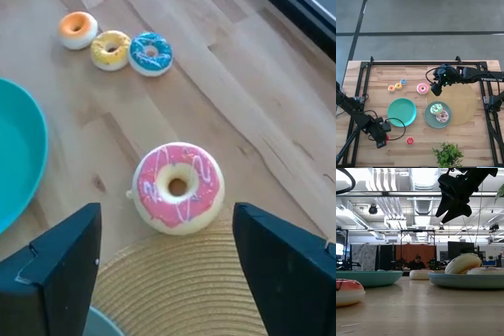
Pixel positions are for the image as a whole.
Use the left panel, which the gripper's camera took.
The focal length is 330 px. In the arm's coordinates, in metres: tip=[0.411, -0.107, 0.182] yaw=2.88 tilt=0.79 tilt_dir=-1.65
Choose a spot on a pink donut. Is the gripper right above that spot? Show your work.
Pink donut: at (176, 187)
Where the gripper would land: (194, 274)
Gap right in the image ≈ -0.012 m
Gap up in the image ≈ 0.075 m
Image right, in the arm's axes = (cos(yaw), sin(yaw)) = (cos(2.88), sin(2.88)) = (-0.966, 0.259)
Image up, in the arm's axes = (-sin(yaw), cos(yaw)) = (-0.259, -0.966)
Move = gap right × image right + gap up × image up = -0.012 × (-0.966, 0.259) + 0.075 × (-0.259, -0.966) = (-0.008, -0.076) m
Target = tip + move = (0.411, -0.107) + (-0.008, -0.076) = (0.403, -0.183) m
Length of the move = √((-0.008)² + (-0.076)²) = 0.076 m
Lined up (within 0.02 m)? 0.076 ≥ 0.02, so no
